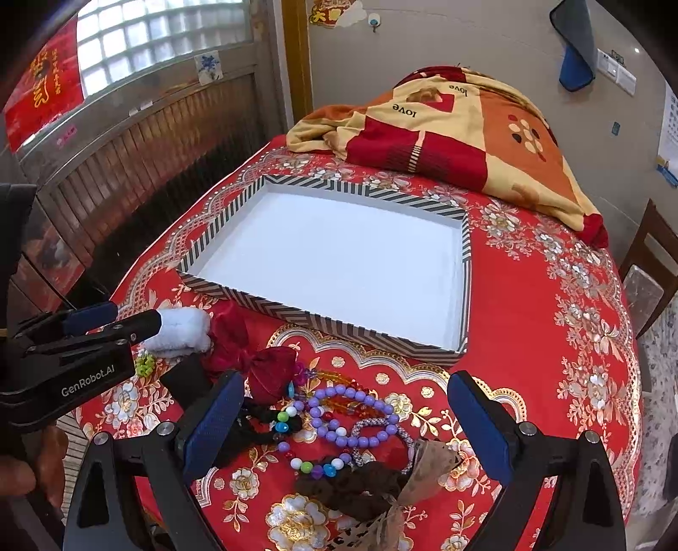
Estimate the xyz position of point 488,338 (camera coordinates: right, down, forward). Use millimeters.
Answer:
(164, 42, 258)

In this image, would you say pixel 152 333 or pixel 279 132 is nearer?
pixel 152 333

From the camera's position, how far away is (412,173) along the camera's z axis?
0.445 meters

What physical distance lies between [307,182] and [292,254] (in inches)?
5.55

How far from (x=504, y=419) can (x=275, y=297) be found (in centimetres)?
26.1

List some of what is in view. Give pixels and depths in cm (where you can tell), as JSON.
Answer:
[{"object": "dark red bow", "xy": [271, 369], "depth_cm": 21.8}, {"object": "purple bead bracelet", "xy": [352, 418]}, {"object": "wooden chair", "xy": [653, 271]}, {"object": "brown lace scrunchie", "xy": [369, 488]}, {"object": "pale blue fluffy band", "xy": [187, 331]}, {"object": "shallow striped box", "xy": [322, 320], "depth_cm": 23.7}]

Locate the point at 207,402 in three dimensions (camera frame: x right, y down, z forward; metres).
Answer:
(-0.049, 0.038, 0.081)

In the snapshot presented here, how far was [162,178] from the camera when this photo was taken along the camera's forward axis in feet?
1.399

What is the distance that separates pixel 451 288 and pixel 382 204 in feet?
0.554

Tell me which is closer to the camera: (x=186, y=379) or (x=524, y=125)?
(x=186, y=379)

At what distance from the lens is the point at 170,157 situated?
1.376 ft

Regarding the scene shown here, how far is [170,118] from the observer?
1.193ft

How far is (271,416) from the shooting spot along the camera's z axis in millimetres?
210

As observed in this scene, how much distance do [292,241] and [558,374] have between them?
0.385m

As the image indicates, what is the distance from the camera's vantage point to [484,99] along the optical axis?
0.470 meters

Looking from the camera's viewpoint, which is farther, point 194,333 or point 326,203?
point 326,203

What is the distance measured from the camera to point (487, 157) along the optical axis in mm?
399

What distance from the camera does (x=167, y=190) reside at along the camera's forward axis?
0.452 metres
